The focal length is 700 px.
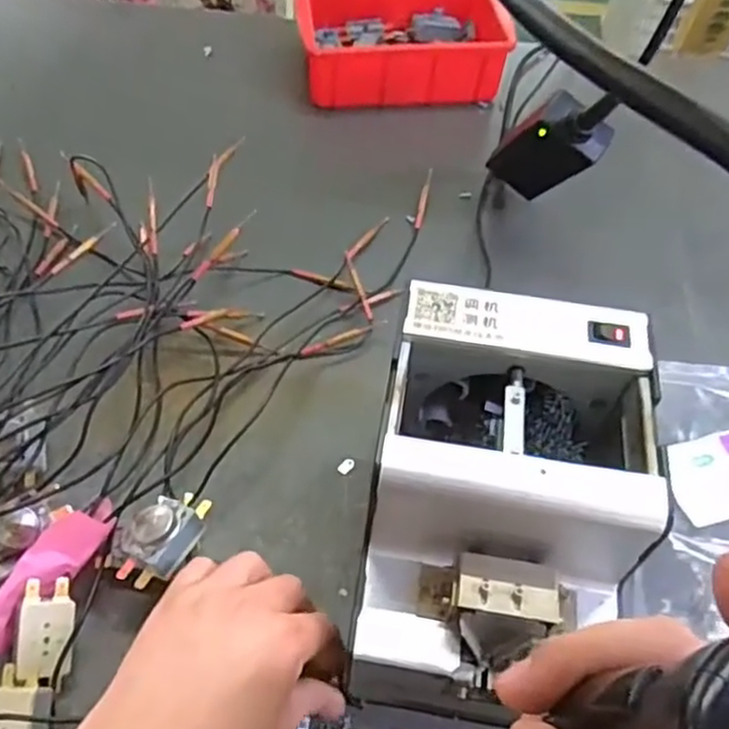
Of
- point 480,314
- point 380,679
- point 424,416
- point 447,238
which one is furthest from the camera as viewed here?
point 447,238

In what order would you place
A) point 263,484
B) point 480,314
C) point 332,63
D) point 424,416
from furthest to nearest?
point 332,63, point 263,484, point 424,416, point 480,314

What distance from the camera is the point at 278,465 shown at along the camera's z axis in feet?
1.540

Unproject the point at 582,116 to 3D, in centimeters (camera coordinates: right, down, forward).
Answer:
(14.7, -16.7, 48.4)

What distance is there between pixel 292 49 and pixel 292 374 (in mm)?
391

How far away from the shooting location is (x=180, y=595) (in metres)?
0.335

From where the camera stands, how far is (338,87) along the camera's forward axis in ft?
2.236

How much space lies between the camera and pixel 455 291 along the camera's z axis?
1.207ft

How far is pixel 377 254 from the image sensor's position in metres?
0.587

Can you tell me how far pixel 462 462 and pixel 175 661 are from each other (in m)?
0.153

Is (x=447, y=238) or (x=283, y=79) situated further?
(x=283, y=79)

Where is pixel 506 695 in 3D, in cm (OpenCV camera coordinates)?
(3.9, 9.0, 19.0)

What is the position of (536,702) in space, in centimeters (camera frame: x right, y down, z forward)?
(4.6, 9.0, 18.6)

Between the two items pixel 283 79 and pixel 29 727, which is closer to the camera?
pixel 29 727

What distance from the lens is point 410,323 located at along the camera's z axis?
0.354 m

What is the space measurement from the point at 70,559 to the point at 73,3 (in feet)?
2.190

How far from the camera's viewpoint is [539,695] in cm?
18.6

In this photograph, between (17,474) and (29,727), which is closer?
(29,727)

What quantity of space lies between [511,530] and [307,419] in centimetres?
19.4

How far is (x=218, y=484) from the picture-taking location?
0.448 metres

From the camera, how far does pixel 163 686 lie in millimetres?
288

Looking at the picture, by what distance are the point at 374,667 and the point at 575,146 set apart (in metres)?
0.367

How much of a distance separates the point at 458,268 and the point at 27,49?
1.799 feet
